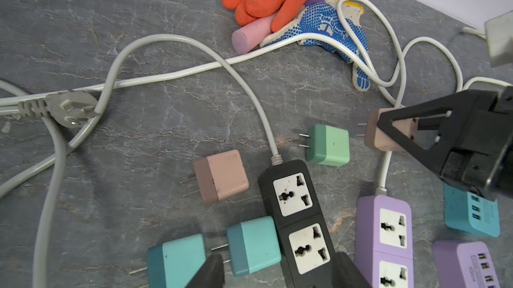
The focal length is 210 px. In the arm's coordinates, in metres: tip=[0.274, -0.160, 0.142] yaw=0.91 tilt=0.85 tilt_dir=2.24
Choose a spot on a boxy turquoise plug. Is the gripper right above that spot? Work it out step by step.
Boxy turquoise plug: pixel (253, 246)
Spot straight below the gripper: (240, 249)
Error right in the image ≈ 0.012 m
Error up in the image ≈ 0.002 m
Image right, in the arm's axes = (cos(yaw), sin(yaw)) = (cos(0.91), sin(0.91)) = (0.614, 0.790)
Image up, in the arm's axes = (-sin(yaw), cos(yaw)) = (-0.790, 0.614)
Move = error right · image right + error up · image up = 0.012 · (0.614, 0.790) + 0.002 · (-0.790, 0.614) = (0.006, 0.011) m
Goal = tip + move = (0.274, -0.160) + (0.006, 0.011) = (0.280, -0.149) m
Length of the move = √(0.006² + 0.011²) = 0.013 m
Lined up (within 0.02 m)? 0.013 < 0.02, so yes
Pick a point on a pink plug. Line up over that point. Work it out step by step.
Pink plug: pixel (372, 135)
Spot straight below the gripper: (240, 249)
Error right in the image ≈ 0.142 m
Error up in the image ≈ 0.110 m
Image right, in the arm's axes = (cos(yaw), sin(yaw)) = (cos(0.91), sin(0.91)) = (0.614, 0.790)
Image up, in the arm's axes = (-sin(yaw), cos(yaw)) = (-0.790, 0.614)
Move = error right · image right + error up · image up = 0.142 · (0.614, 0.790) + 0.110 · (-0.790, 0.614) = (0.000, 0.180) m
Goal = tip + move = (0.274, -0.160) + (0.000, 0.180) = (0.274, 0.020) m
Length of the move = √(0.000² + 0.180²) = 0.180 m
Already lined up (within 0.02 m)? 0.180 ≥ 0.02, so no
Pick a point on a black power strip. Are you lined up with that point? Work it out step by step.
Black power strip: pixel (297, 216)
Spot straight below the gripper: (240, 249)
Error right in the image ≈ 0.054 m
Error up in the image ≈ 0.027 m
Image right, in the arm's axes = (cos(yaw), sin(yaw)) = (cos(0.91), sin(0.91)) = (0.614, 0.790)
Image up, in the arm's axes = (-sin(yaw), cos(yaw)) = (-0.790, 0.614)
Move = error right · image right + error up · image up = 0.054 · (0.614, 0.790) + 0.027 · (-0.790, 0.614) = (0.012, 0.059) m
Goal = tip + move = (0.274, -0.160) + (0.012, 0.059) = (0.286, -0.101) m
Length of the move = √(0.012² + 0.059²) = 0.060 m
Lined up (within 0.02 m)? 0.060 ≥ 0.02, so no
